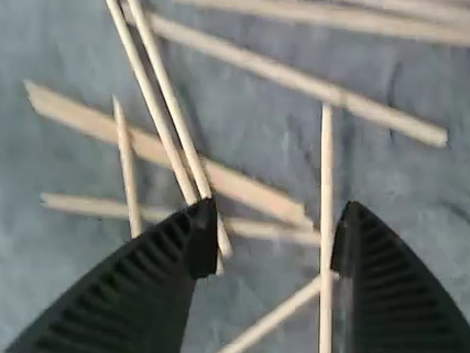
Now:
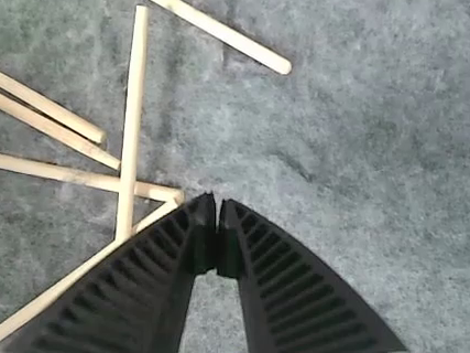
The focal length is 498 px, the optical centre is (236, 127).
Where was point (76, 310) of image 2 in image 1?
on the gripper
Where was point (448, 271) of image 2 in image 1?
out of view
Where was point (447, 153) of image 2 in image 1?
out of view
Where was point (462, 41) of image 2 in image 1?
out of view
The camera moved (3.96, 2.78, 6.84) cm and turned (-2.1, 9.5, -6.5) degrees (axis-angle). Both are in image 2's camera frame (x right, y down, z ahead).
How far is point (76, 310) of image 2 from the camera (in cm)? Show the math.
In image 1: it moves with the camera, so can't triangulate
Depth by eye ≈ 9.0 cm
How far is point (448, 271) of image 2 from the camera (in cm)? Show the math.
In image 1: out of view, so can't triangulate
Depth by eye ≈ 18.1 cm
